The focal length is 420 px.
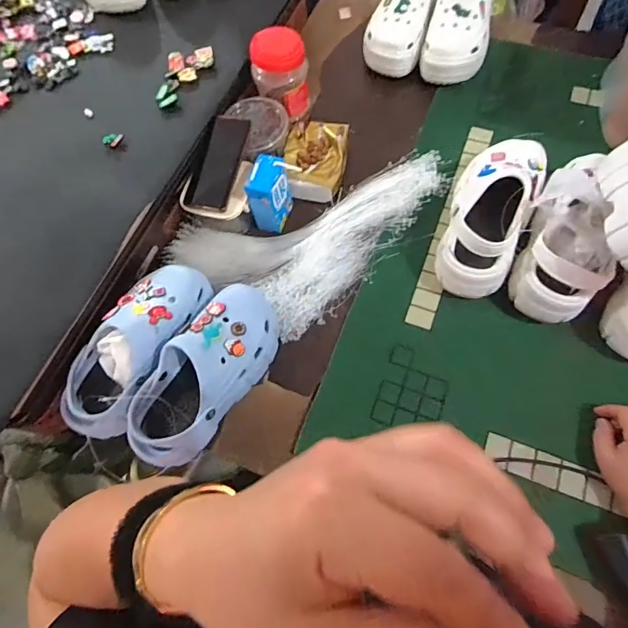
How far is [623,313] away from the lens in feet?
1.793

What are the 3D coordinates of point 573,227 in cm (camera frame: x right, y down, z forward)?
(33.3, -11.1, 53.5)

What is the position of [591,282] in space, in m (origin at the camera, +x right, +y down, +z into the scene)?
(0.356, -0.041, 0.535)

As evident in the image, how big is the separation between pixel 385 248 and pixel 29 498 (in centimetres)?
77.7

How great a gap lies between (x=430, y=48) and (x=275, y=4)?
0.290 m

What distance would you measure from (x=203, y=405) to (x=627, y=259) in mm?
515

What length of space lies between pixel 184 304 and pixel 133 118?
0.335m

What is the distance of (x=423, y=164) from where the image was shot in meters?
0.702

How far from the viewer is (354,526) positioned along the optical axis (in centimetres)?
12.6

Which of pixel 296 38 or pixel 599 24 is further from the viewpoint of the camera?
pixel 599 24

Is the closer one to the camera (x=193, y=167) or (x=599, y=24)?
(x=193, y=167)

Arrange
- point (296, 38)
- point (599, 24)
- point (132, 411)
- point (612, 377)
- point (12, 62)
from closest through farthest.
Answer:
point (132, 411), point (612, 377), point (296, 38), point (12, 62), point (599, 24)

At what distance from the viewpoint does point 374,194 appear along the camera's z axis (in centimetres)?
68.1

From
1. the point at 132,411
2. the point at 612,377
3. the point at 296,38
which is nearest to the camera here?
the point at 132,411

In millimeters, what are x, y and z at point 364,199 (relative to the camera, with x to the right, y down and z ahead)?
(81, -187, 678)

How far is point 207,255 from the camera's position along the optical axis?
2.176 feet

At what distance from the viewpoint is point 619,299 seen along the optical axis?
55.3cm

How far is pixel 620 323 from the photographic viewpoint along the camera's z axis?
55.1 centimetres

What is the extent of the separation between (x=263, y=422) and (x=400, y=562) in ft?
1.802

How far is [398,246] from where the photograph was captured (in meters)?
0.670

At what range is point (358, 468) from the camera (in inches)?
5.52

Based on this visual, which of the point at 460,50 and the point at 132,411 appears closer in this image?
the point at 132,411

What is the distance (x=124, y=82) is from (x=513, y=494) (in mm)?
801
